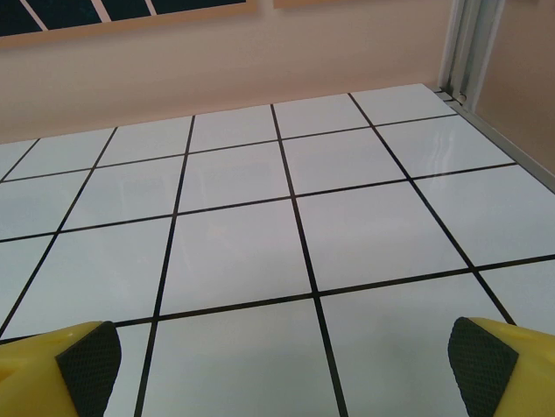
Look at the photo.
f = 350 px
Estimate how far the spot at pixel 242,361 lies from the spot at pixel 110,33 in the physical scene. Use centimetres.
40.0 cm.
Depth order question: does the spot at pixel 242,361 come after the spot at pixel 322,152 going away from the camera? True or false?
False.
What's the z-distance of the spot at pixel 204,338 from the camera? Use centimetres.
19.9 cm.
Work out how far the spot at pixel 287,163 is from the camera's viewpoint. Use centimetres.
33.4 cm.
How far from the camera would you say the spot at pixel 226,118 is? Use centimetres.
42.5 cm.
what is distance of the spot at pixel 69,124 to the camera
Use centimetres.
45.7 cm.
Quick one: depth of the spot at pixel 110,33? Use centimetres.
40.2 cm.
